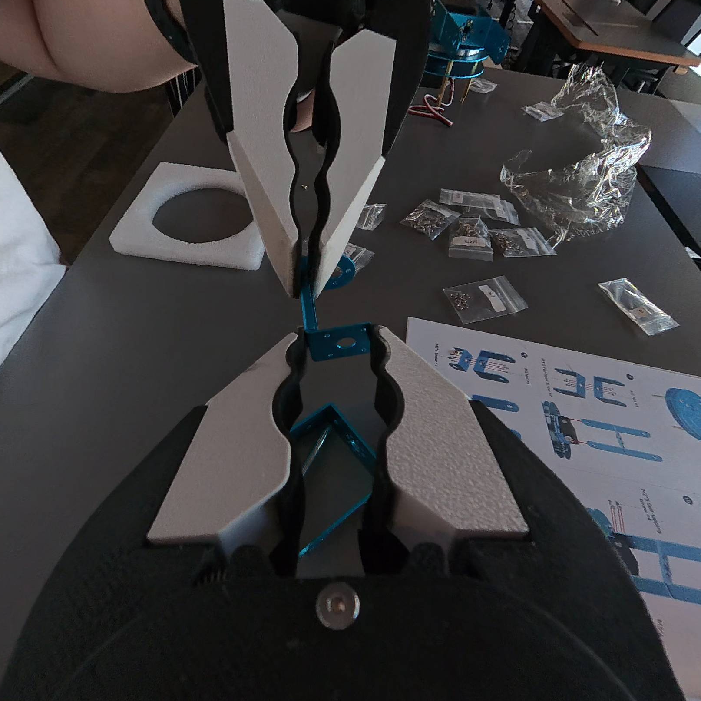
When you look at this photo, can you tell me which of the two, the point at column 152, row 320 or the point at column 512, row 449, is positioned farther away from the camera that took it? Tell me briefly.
Farther: the point at column 152, row 320
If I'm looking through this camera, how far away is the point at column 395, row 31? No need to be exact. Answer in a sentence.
It's about 0.14 m away.
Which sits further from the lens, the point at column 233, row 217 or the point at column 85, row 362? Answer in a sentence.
The point at column 233, row 217 is more distant.
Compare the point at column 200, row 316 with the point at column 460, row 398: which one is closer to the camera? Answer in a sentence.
Pretty sure it's the point at column 460, row 398.
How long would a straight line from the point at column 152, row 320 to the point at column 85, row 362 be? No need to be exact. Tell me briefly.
Best guess: 0.05 m.
